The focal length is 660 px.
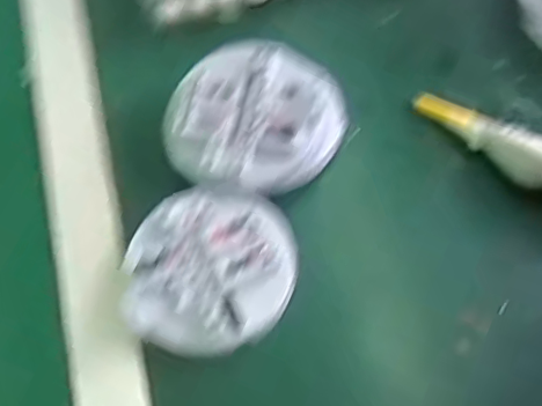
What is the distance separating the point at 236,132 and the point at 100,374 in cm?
17.0

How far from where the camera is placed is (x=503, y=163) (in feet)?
1.430

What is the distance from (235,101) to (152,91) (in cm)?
9.0

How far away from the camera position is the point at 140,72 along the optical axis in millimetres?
510

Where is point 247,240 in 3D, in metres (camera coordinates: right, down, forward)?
(-0.014, 0.023, 0.410)

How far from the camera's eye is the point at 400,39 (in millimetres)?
502

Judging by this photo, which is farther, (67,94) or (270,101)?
(67,94)

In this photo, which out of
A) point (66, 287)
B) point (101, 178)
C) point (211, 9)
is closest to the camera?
point (66, 287)

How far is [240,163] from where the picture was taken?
0.422 metres

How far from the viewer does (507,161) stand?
43.3 cm

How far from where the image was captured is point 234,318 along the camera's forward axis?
1.290 ft

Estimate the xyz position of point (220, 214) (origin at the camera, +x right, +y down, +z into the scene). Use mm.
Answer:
(-31, 8, 420)

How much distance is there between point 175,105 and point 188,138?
0.088 feet

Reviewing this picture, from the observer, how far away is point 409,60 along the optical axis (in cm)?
50.6

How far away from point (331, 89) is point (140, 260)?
0.176 metres

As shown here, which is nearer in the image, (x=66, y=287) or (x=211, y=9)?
(x=66, y=287)

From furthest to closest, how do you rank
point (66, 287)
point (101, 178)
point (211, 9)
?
point (211, 9)
point (101, 178)
point (66, 287)

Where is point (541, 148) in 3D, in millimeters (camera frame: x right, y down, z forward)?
(178, -36, 419)

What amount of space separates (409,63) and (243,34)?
132mm

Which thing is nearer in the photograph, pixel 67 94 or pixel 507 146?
pixel 507 146

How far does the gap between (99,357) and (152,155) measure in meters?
0.153

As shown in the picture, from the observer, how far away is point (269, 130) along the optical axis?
1.410 feet

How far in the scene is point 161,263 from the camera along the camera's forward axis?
1.348 feet
